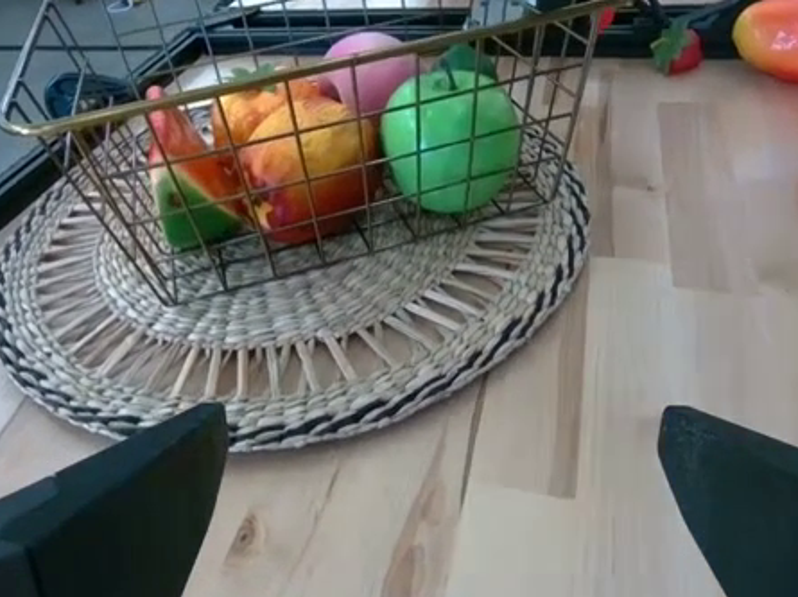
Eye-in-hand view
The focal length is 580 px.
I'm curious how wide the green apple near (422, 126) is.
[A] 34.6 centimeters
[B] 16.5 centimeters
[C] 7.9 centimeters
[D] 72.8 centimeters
C
